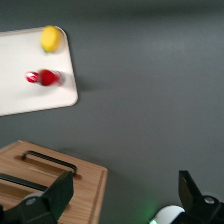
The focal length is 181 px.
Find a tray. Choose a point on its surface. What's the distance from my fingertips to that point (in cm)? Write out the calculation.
Where the fingertips would meet: pixel (123, 174), depth ≈ 15.5 cm
Tray: pixel (11, 100), depth ≈ 62.3 cm
Forward = object depth − fingertip depth = 62.3 − 15.5 = 46.8 cm
Right of the fingertips ≈ -42.1 cm
Down from the fingertips ≈ -9.6 cm
Distance = √(forward² + right² + down²) = √(46.8² + (-42.1)² + (-9.6)²) = 63.7 cm
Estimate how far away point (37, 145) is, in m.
0.644
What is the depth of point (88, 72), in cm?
62.8
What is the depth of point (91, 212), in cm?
41.5
